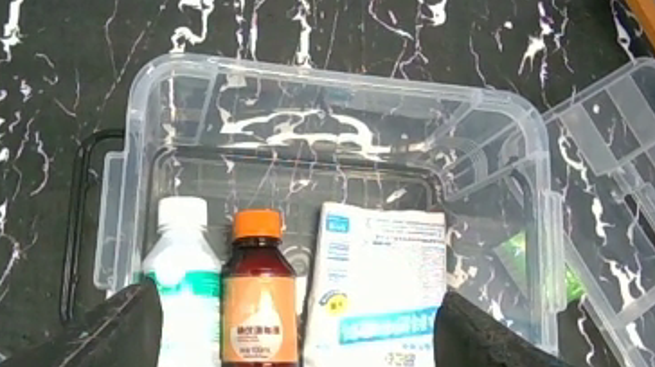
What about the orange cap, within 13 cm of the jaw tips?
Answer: no
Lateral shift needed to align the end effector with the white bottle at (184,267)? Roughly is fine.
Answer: Centering the tool tip on the white bottle at (184,267) calls for a sideways translation of 6 cm to the left.
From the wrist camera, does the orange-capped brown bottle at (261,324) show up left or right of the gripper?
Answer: Aligning the TCP with the orange-capped brown bottle at (261,324) requires a shift to the left.
